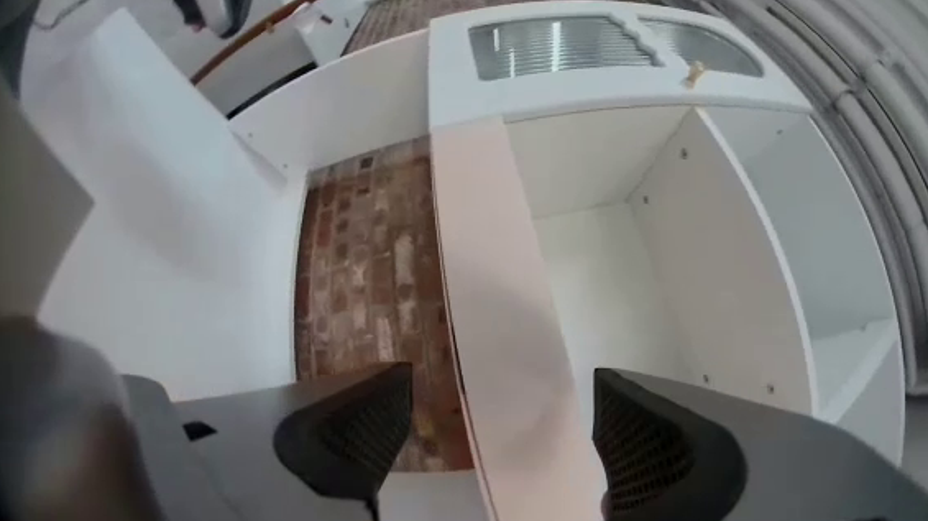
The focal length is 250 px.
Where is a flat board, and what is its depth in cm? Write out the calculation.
Location: (503, 327)
Edge pixels: (460, 370), (563, 343)
Apparent size = sqrt((563 - 460)^2 + (370 - 343)^2) = 106 px
Real size ≈ 7.0 cm
Depth = focal length * real size / apparent size = 250 * 7.0 / 106 = 16.5 cm
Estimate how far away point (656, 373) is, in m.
0.356
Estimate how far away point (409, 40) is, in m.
0.342
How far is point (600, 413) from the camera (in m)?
0.077
